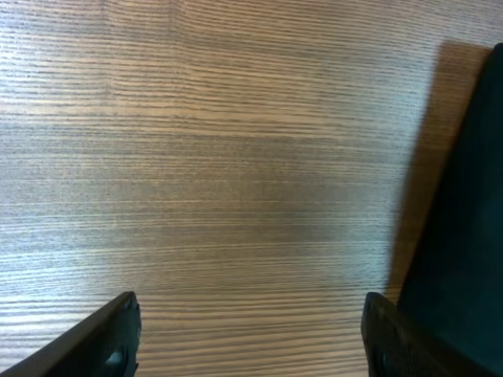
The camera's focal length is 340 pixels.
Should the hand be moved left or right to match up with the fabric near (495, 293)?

right

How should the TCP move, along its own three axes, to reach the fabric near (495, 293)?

right by 18.5cm, down by 11.3cm and forward by 12.6cm

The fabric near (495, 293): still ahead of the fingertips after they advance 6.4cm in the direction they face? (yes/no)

yes

